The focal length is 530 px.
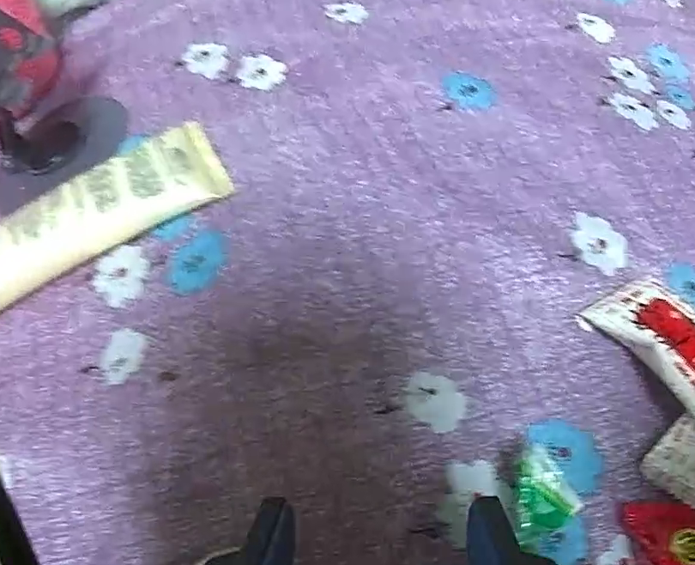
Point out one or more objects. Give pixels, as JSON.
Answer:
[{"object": "green transparent candy wrapper", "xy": [543, 490]}]

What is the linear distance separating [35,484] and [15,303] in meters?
0.076

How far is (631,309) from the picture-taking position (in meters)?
0.154

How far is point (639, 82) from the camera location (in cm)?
22.8

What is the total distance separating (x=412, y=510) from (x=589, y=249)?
0.111 metres

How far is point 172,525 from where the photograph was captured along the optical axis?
0.137 metres

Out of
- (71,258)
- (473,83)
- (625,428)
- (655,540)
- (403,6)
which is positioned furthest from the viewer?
(403,6)

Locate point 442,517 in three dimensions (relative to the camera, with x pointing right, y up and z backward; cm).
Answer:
(2.6, -6.4, -13.3)

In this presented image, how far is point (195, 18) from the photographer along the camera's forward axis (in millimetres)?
265

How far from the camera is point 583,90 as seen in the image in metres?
0.222

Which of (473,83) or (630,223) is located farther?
(473,83)

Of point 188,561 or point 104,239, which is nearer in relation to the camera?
point 188,561

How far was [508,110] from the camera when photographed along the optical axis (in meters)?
0.213

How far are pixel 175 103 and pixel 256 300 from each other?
0.120 metres

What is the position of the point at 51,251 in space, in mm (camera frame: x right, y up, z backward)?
(-110, 16, -175)

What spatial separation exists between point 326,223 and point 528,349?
0.267 feet

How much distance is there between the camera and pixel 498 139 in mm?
205

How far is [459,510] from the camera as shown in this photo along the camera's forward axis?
134 millimetres
